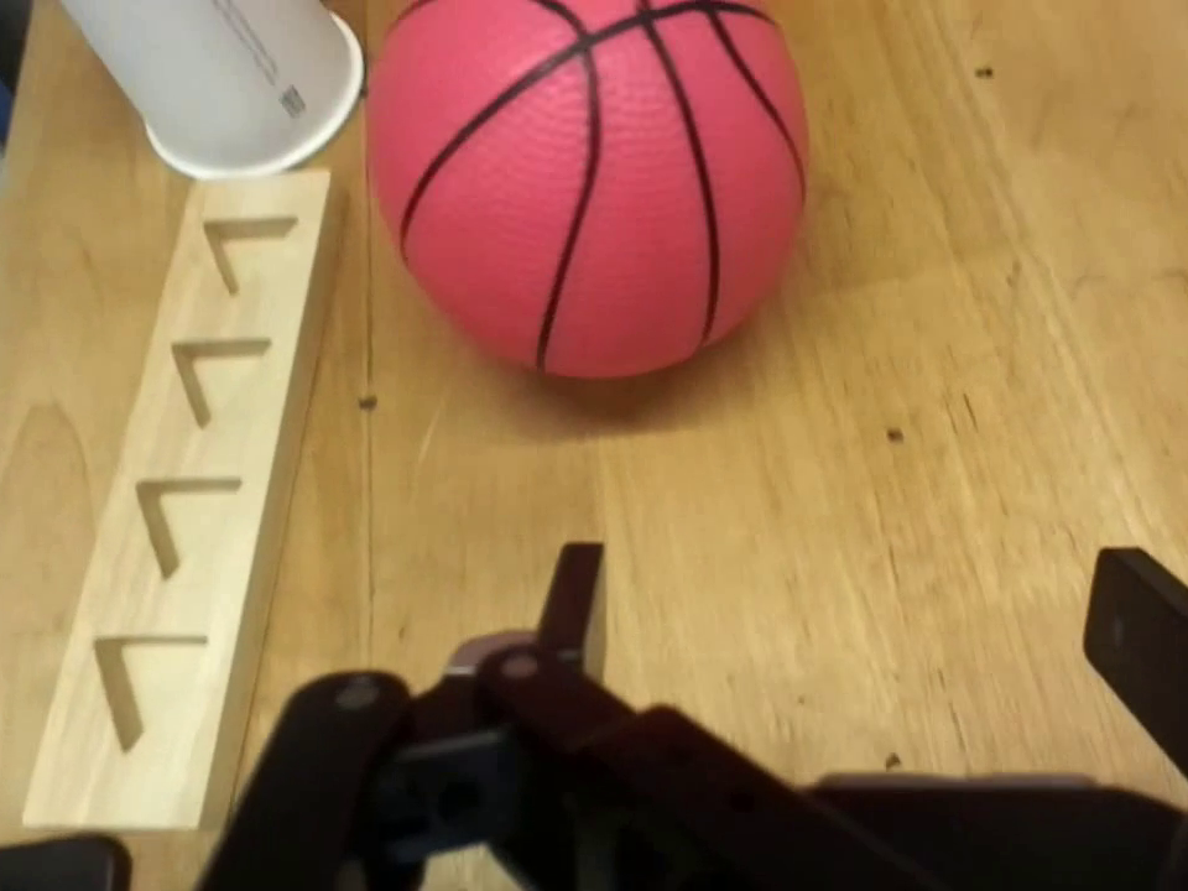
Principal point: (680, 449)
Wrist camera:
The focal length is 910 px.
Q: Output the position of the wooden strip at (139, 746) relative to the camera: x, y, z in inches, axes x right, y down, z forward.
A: (-5.9, 3.3, 10.0)
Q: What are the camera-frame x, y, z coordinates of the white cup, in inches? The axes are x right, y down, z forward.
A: (-6.1, -5.3, 12.5)
